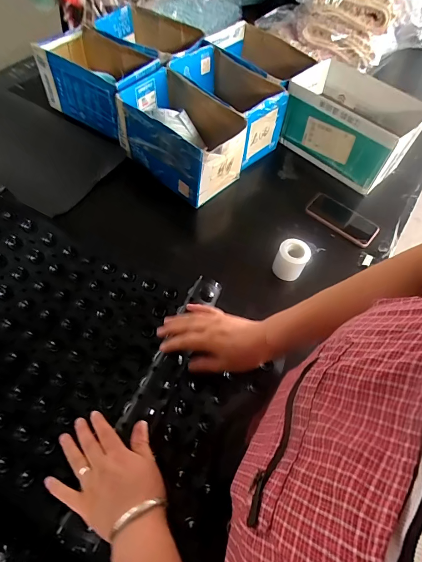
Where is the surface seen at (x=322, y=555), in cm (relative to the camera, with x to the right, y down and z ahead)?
(6.2, 15.2, 18.2)

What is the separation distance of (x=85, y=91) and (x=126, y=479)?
0.86 meters

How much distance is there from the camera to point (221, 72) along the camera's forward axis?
92.4 centimetres

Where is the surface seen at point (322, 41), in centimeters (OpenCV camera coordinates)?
(37.0, -79.6, 108.9)

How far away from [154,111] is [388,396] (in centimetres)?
78.7

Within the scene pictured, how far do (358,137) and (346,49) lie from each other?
555mm

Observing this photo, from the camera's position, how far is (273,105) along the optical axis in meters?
0.77

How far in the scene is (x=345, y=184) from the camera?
84.9 centimetres

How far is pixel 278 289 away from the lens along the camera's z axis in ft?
2.24

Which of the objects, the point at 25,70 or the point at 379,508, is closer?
the point at 379,508

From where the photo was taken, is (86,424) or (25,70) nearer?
(86,424)

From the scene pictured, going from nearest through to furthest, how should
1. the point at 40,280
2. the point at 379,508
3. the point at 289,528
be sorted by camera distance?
the point at 379,508
the point at 289,528
the point at 40,280

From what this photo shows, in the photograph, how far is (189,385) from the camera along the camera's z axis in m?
0.53

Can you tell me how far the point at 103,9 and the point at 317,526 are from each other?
170.8 centimetres

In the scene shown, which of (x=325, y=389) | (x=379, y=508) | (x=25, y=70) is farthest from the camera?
(x=25, y=70)

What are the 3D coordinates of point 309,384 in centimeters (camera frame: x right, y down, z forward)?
(8.0, 8.5, 26.8)

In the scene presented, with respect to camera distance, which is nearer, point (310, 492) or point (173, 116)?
point (310, 492)

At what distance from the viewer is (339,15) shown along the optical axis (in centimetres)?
103.1

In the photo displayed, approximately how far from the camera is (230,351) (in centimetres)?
45.7

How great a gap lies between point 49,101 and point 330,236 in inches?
33.65

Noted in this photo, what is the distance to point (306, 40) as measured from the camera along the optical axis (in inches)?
43.48

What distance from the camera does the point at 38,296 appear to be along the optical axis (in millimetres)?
587

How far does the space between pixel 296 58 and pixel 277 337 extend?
90.6cm
